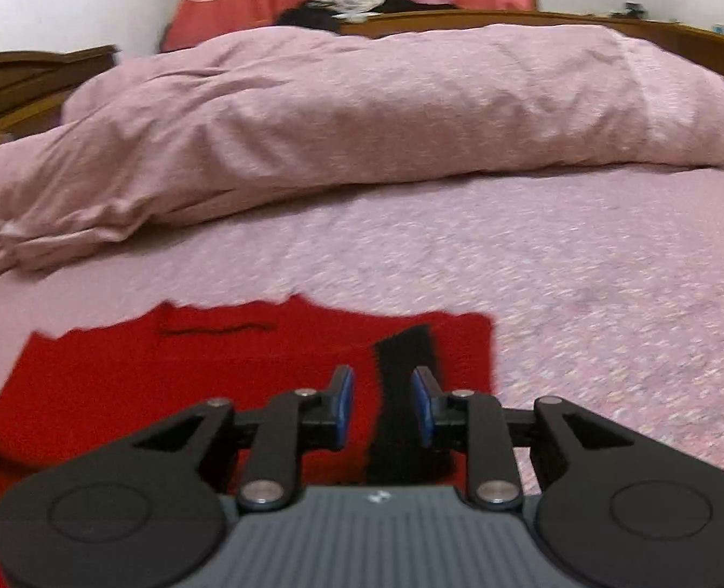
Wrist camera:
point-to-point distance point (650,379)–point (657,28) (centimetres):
214.5
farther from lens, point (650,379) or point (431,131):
point (431,131)
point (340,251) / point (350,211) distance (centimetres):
8.9
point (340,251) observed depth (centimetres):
42.1
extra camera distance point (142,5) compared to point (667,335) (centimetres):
145.1
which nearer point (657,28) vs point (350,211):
point (350,211)
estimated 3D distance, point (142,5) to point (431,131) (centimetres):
244.4
